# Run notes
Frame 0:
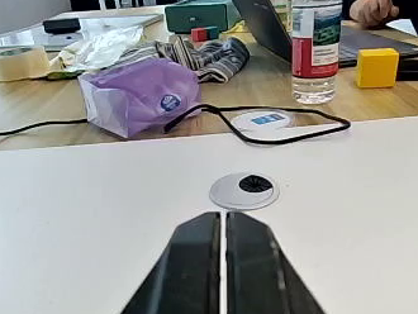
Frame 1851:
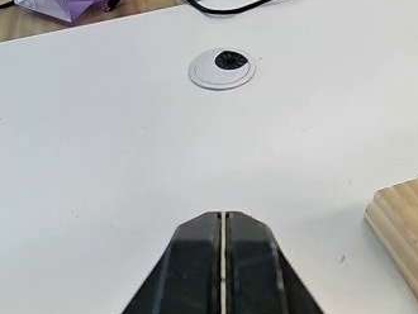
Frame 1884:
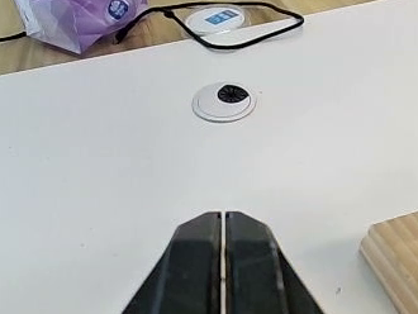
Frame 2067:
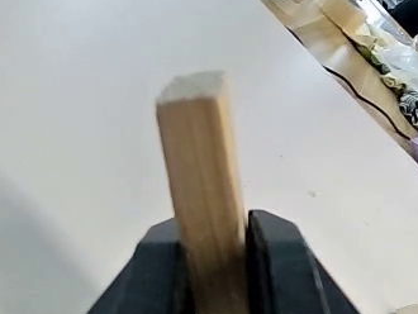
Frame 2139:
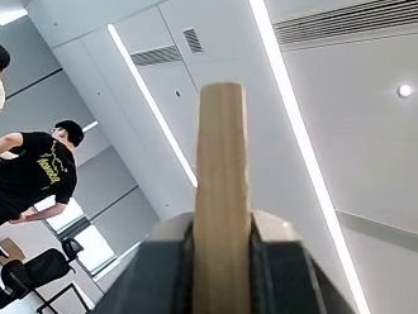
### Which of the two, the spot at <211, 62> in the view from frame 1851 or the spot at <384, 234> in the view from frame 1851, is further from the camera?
spot at <211, 62> in the view from frame 1851

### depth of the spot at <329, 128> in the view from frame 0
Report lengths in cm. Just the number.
42.3

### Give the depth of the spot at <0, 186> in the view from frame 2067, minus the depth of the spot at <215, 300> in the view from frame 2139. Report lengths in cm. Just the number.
6.9

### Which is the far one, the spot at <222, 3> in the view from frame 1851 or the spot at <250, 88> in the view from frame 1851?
spot at <222, 3> in the view from frame 1851

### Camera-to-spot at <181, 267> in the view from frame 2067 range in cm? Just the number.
7.4

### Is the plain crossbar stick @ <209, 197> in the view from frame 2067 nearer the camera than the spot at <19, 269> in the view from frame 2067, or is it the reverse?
plain crossbar stick @ <209, 197> in the view from frame 2067

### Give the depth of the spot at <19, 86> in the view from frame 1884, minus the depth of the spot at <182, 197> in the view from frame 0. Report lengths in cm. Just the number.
7.3

